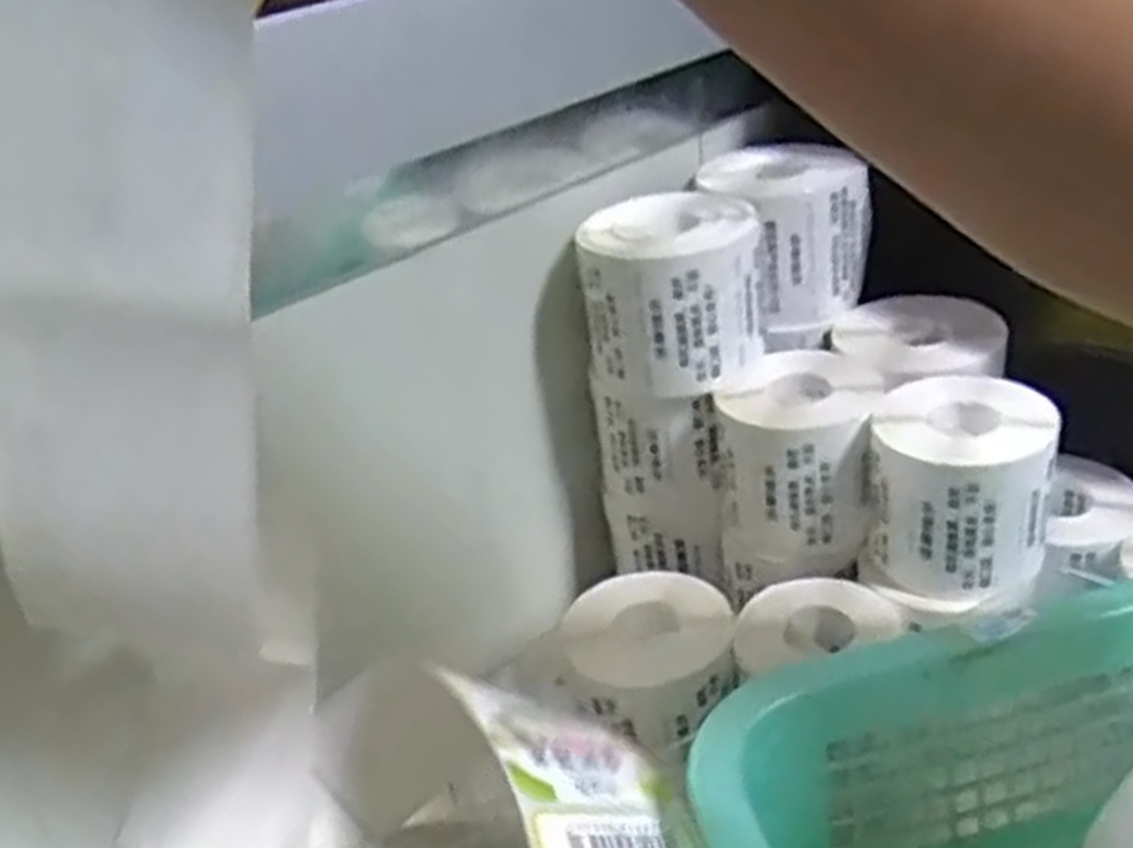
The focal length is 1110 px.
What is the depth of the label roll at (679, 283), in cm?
46.6
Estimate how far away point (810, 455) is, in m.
0.433
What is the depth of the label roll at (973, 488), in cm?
43.3
